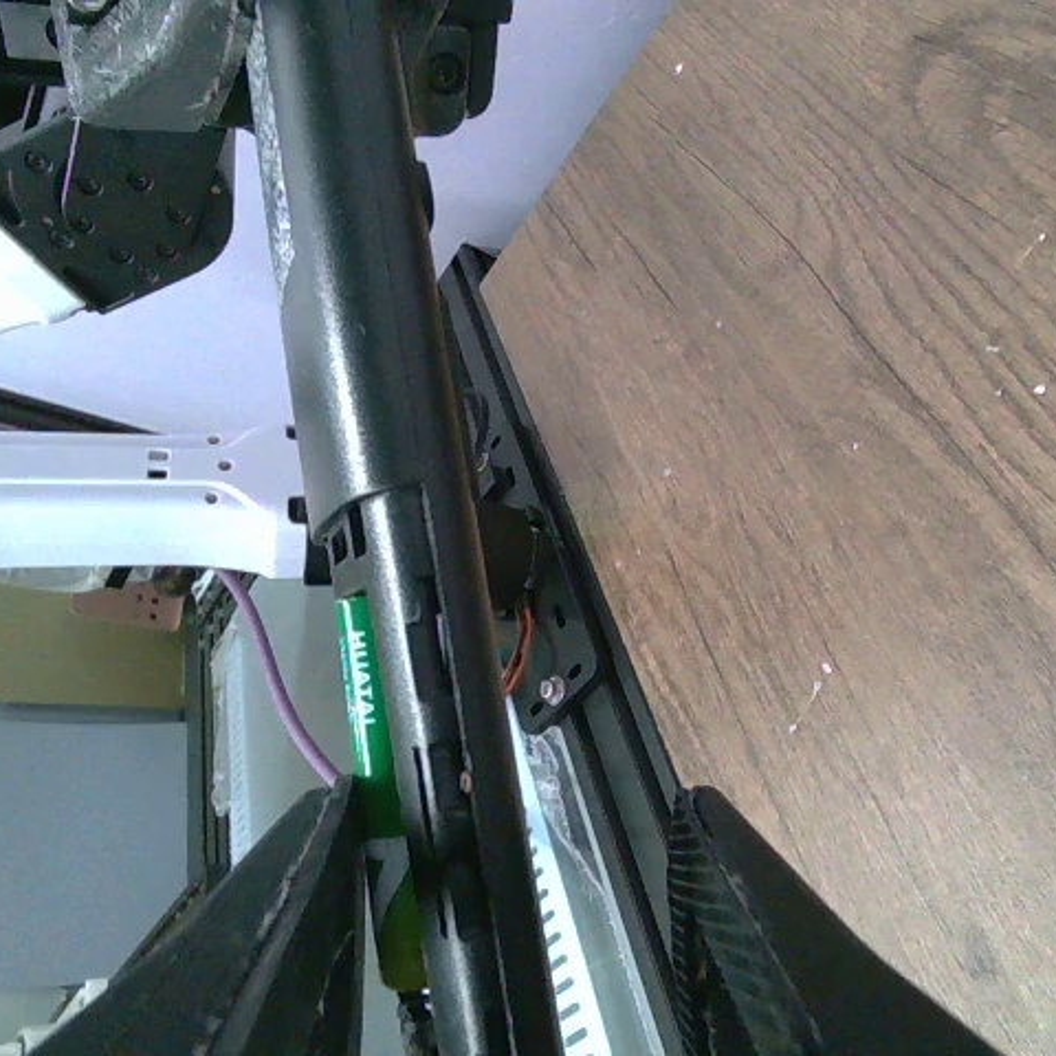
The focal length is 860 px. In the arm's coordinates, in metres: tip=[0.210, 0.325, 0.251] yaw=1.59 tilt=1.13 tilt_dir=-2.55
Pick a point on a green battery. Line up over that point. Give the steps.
Green battery: pixel (388, 852)
Going straight down, the gripper lands at: (551, 837)
Offset right in the image ≈ -0.003 m
Offset up in the image ≈ -0.002 m
Image right, in the arm's axes = (cos(yaw), sin(yaw)) = (cos(1.59), sin(1.59)) = (-0.019, 1.000)
Image up, in the arm's axes = (-sin(yaw), cos(yaw)) = (-1.000, -0.019)
Move = offset right × image right + offset up × image up = -0.003 × (-0.019, 1.000) + (-0.002) × (-1.000, -0.019) = (0.002, -0.003) m
New position = tip + move = (0.210, 0.325) + (0.002, -0.003) = (0.212, 0.322) m
Length of the move = √(0.002² + (-0.003)²) = 0.004 m
Lined up already (within 0.02 m)? 0.004 < 0.02, so yes
